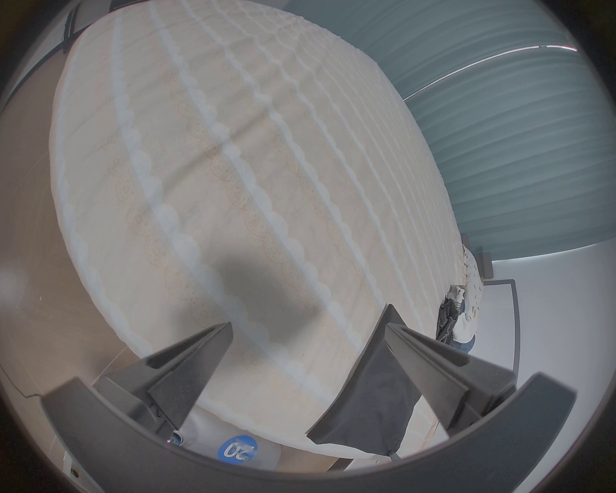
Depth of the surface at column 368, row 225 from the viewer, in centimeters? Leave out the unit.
23.9
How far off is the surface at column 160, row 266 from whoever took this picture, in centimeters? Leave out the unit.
9.2
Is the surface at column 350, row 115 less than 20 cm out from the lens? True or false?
False
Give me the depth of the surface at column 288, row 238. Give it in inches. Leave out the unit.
6.2
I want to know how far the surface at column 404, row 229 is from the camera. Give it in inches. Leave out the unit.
12.6
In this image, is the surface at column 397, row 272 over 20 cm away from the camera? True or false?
True
